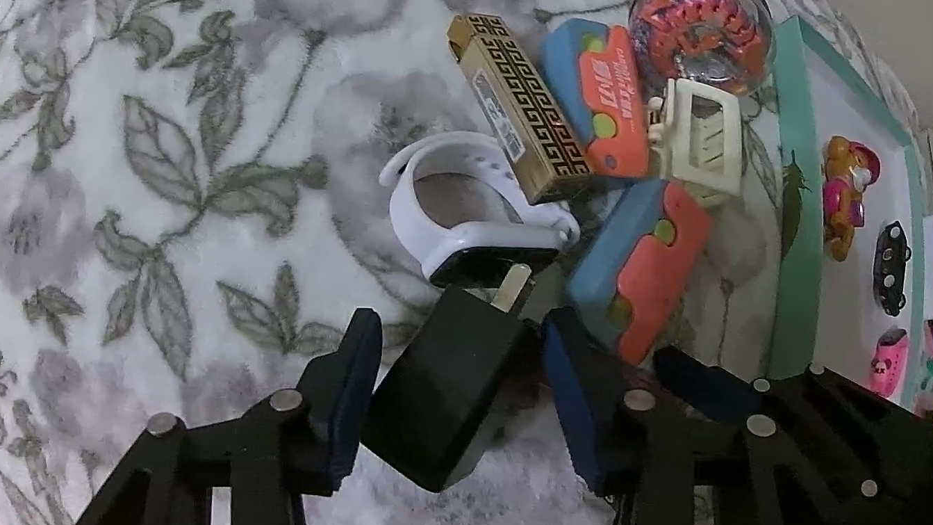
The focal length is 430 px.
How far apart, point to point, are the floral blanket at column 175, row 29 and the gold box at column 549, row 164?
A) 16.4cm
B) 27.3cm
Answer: A
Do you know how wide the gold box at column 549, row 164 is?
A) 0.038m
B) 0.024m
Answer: B
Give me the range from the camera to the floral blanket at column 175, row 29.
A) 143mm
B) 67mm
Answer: A
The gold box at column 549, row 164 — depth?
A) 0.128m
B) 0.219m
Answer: A
